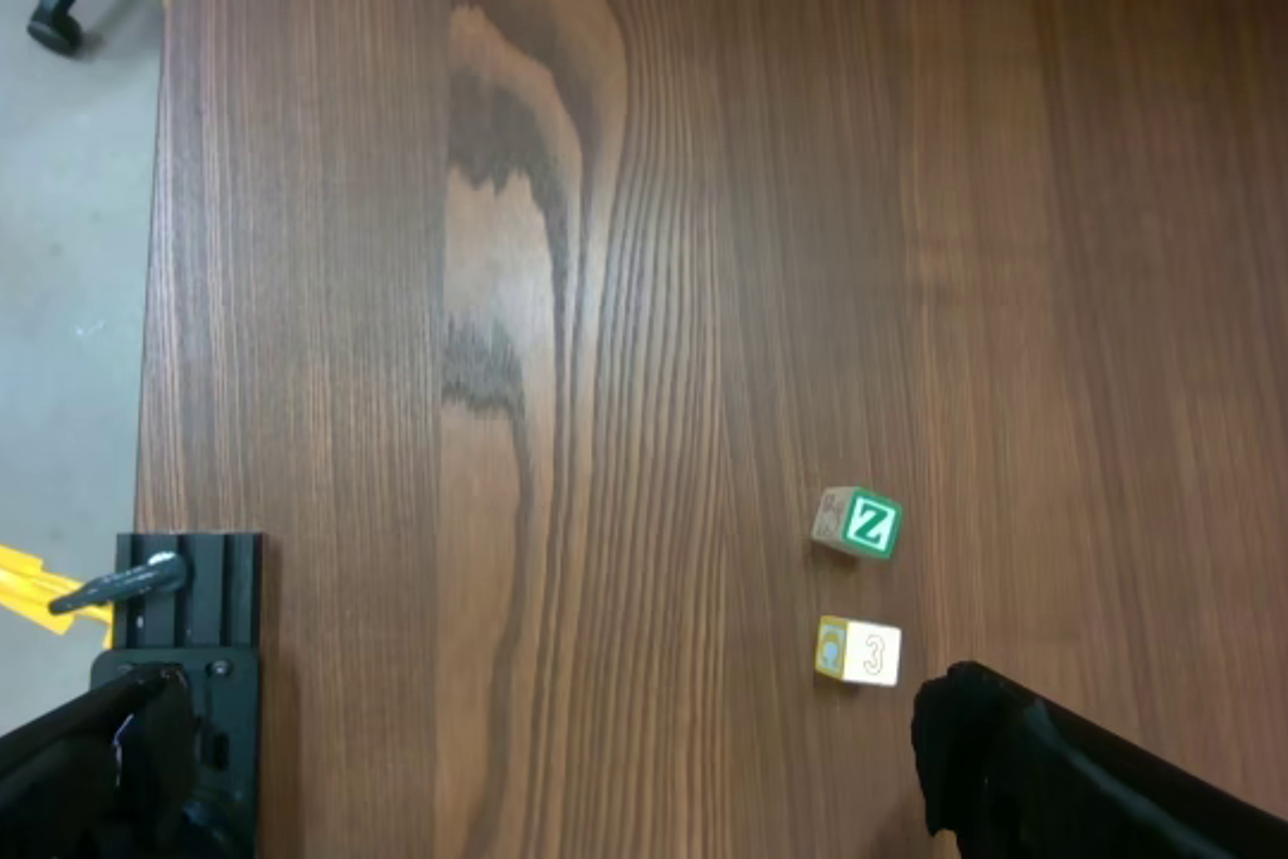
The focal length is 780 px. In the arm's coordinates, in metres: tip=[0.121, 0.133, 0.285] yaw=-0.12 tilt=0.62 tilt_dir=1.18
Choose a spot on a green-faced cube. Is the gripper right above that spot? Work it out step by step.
Green-faced cube: at (859, 514)
Spot straight below the gripper: (449, 576)
Error right in the picture ~ 0.207 m
Error up in the picture ~ 0.033 m
Picture right, in the arm's axes = (cos(yaw), sin(yaw)) = (cos(-0.12), sin(-0.12)) = (0.993, -0.120)
Picture up, in the arm's axes = (-sin(yaw), cos(yaw)) = (0.120, 0.993)
Move = error right * picture right + error up * picture up = 0.207 * (0.993, -0.120) + 0.033 * (0.120, 0.993) = (0.210, 0.008) m
Target = tip + move = (0.121, 0.133) + (0.210, 0.008) = (0.331, 0.141) m
Distance to move = sqrt(0.210**2 + 0.008**2) = 0.210 m
Lined up (within 0.02 m)? 0.210 >= 0.02, so no
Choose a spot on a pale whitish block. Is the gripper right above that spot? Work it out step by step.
Pale whitish block: at (859, 645)
Spot straight below the gripper: (449, 576)
Error right in the picture ~ 0.205 m
Error up in the picture ~ -0.033 m
Picture right, in the arm's axes = (cos(yaw), sin(yaw)) = (cos(-0.12), sin(-0.12)) = (0.993, -0.120)
Picture up, in the arm's axes = (-sin(yaw), cos(yaw)) = (0.120, 0.993)
Move = error right * picture right + error up * picture up = 0.205 * (0.993, -0.120) + (-0.033) * (0.120, 0.993) = (0.200, -0.057) m
Target = tip + move = (0.121, 0.133) + (0.200, -0.057) = (0.321, 0.076) m
Distance to move = sqrt(0.200**2 + (-0.057)**2) = 0.208 m
Lined up (within 0.02 m)? 0.208 >= 0.02, so no
